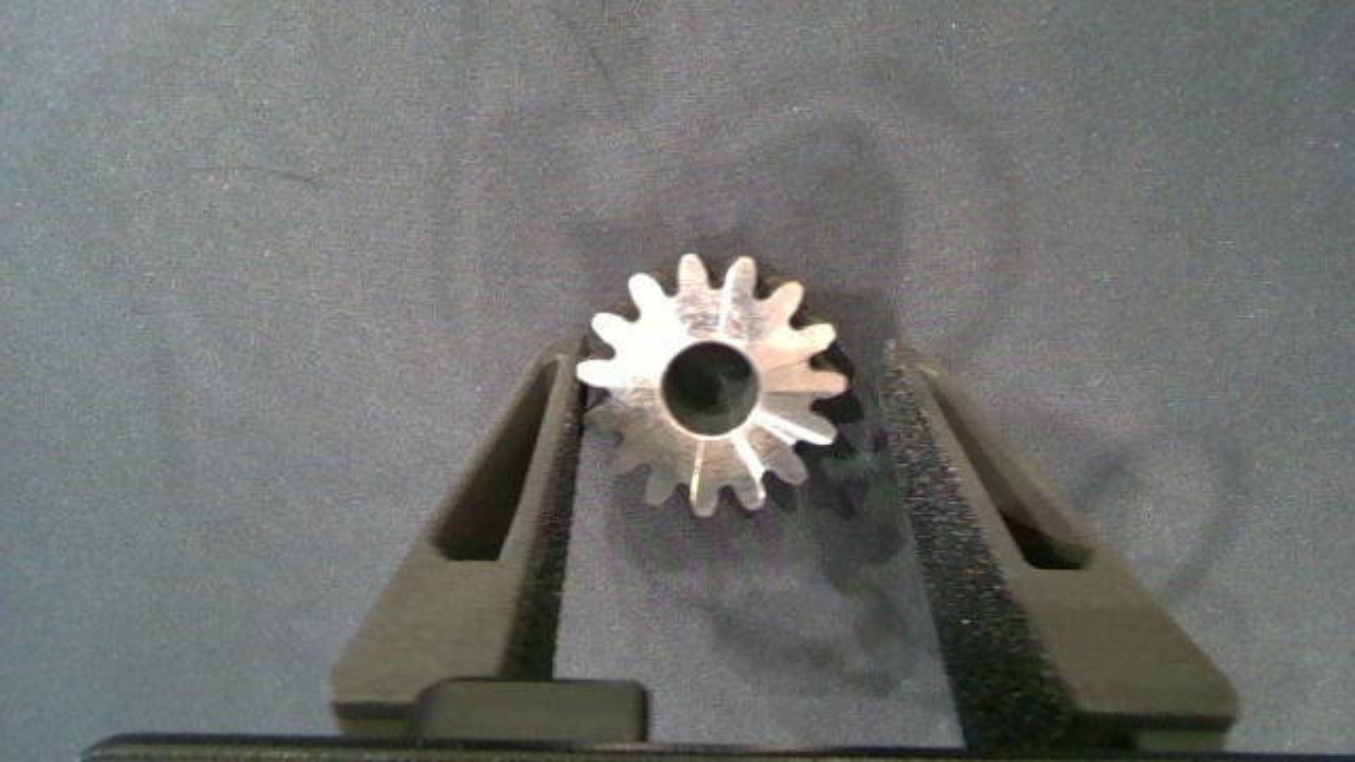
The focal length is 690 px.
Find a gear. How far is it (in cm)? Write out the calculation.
Location: (684, 430)
Edge pixels: (618, 433), (819, 324)
Size in the image = √((819 − 618)² + (433 − 324)²) = 229 px
Physical size ≈ 3.7 cm
Depth = focal length × physical size ÷ size in the image = 690 × 3.7 ÷ 229 = 11.1 cm
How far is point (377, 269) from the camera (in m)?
0.130
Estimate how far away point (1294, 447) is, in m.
0.133
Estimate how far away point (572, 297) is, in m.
0.130
